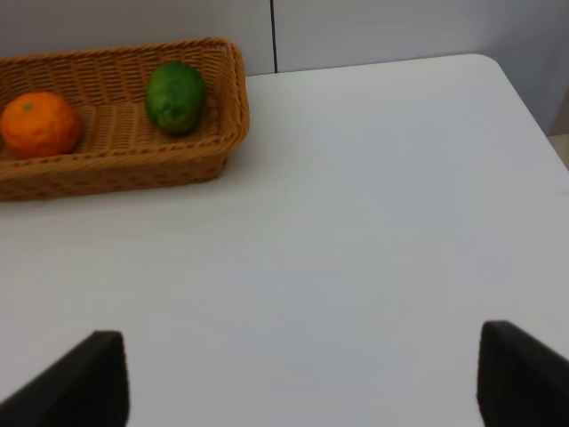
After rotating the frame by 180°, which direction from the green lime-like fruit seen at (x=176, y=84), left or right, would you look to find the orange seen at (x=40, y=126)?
Right

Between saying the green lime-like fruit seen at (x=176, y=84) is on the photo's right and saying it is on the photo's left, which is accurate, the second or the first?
The second

